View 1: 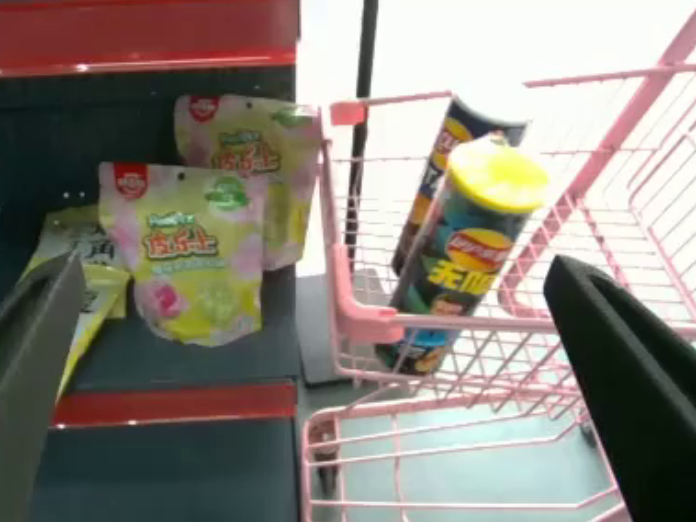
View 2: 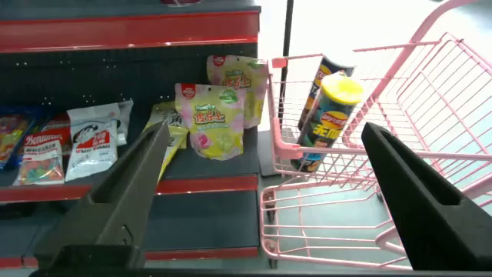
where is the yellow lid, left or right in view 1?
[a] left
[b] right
b

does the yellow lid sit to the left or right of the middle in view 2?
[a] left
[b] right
b

